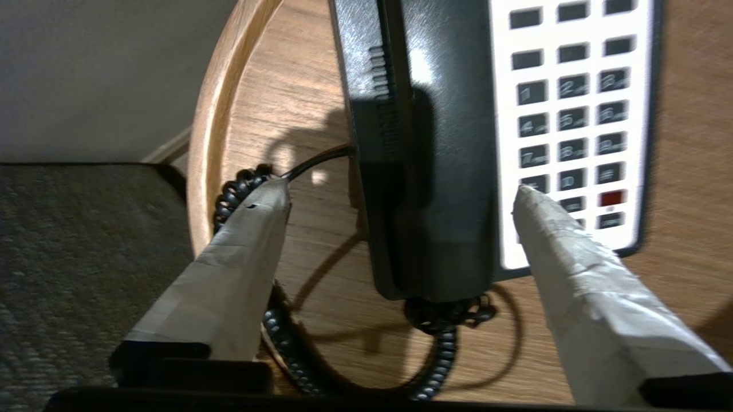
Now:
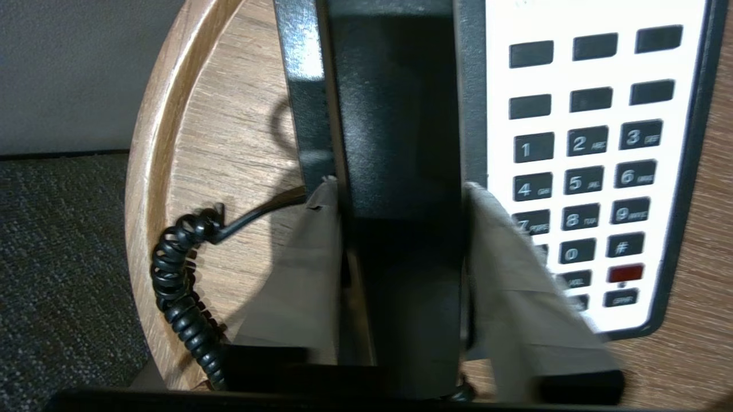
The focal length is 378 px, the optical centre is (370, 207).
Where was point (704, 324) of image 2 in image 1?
[678, 241]
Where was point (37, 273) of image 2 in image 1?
[73, 263]
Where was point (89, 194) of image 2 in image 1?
[108, 198]
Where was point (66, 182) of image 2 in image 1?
[87, 186]
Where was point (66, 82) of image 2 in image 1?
[97, 84]
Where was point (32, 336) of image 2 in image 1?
[77, 315]
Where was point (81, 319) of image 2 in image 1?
[115, 305]
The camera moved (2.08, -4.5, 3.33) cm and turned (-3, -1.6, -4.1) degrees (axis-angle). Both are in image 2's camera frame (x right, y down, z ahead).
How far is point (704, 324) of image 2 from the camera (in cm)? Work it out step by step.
In image 1: (678, 241)
Lens distortion: small
Without the rotation = (678, 241) rotated by (3, 1.6, 4.1) degrees = (692, 244)
Shift in y = 244 - 324 = -80 px
Pixels from centre = 244 - 207 = 37 px
Depth = (focal length * move down - pixels from centre * move ahead) / shift = (378 * (-4.5) - 37 * 3.33) / (-80) = (-1701 - 123.21) / (-80) = -1824.21 / (-80) = 22.8 cm
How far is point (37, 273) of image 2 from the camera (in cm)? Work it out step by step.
In image 1: (73, 263)
Lens distortion: small
Without the rotation = (73, 263) rotated by (3, 1.6, 4.1) degrees = (89, 222)
Shift in x = 89 - 37 = 52 px
Pixels from centre = 89 - 370 = -281 px
Depth = (focal length * move right - pixels from centre * move ahead) / shift = (378 * 2.08 - (-281) * 3.33) / 52 = (786.24 - (-935.73)) / 52 = 1721.97 / 52 = 33.1 cm
